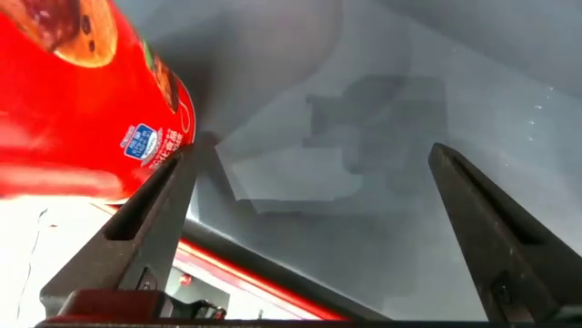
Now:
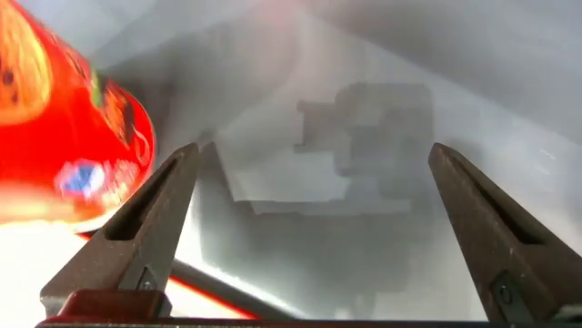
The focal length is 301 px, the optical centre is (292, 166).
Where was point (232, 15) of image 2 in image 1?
out of view
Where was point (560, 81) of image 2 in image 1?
out of view
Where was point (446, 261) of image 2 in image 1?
hidden
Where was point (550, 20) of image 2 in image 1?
out of view
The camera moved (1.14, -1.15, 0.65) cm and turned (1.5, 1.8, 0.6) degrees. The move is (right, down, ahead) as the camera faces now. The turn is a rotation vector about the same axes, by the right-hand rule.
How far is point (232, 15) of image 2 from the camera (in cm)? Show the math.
Match in image 1: out of view, so can't triangulate
Depth by eye ≈ 15.2 cm
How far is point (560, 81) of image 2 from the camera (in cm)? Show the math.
Match in image 1: out of view, so can't triangulate
Depth by eye ≈ 16.1 cm
